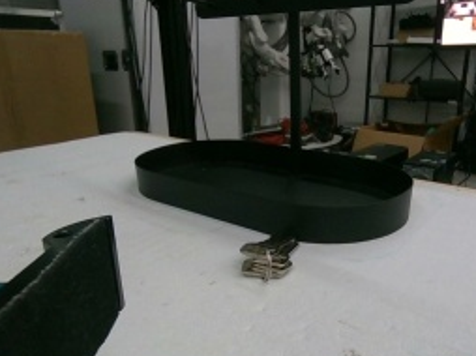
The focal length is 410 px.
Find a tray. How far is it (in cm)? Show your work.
Pixel: (182, 182)
Edge pixels: (138, 171), (407, 209)
Span in the image = sqrt((407 - 138)^2 + (209 - 171)^2) = 272 px
Real span ≈ 25.3 cm
Depth = focal length * real span / span in the image = 410 * 25.3 / 272 = 38.1 cm
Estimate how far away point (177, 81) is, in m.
1.493
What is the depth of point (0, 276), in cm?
26.9
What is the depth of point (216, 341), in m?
0.204
